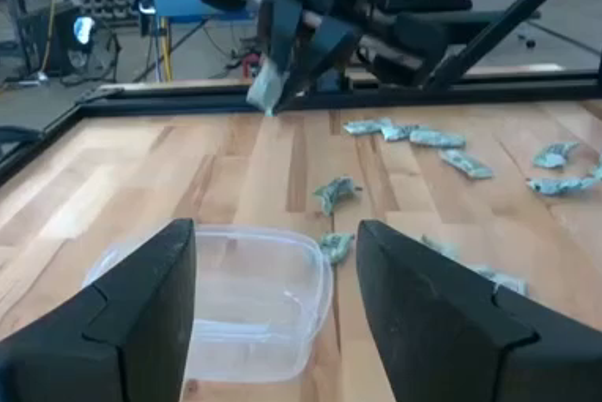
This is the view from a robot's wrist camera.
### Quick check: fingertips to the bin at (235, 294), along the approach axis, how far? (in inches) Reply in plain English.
In the pointing direction, the distance still to close between the jaws and the bin at (235, 294) is 7.4 in.

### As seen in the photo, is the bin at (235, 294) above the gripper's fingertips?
No.

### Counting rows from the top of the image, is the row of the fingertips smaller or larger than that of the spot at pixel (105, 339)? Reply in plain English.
The row number is smaller for the fingertips.

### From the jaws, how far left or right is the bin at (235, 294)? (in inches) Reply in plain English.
Lining my fingers up with the bin at (235, 294) takes a sideways move of 0.3 in to the left.

